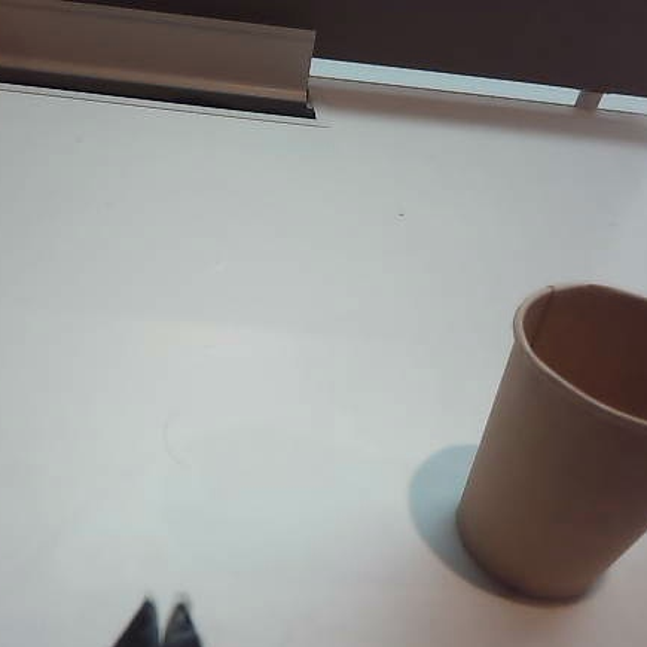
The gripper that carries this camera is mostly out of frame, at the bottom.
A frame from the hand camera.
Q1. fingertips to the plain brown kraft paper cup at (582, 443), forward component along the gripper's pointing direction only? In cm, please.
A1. 9.3cm forward.

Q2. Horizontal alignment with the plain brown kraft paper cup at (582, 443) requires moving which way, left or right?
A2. Right.

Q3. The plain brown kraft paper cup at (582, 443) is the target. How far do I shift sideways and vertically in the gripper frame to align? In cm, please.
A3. 10.9cm right, then 3.5cm down.

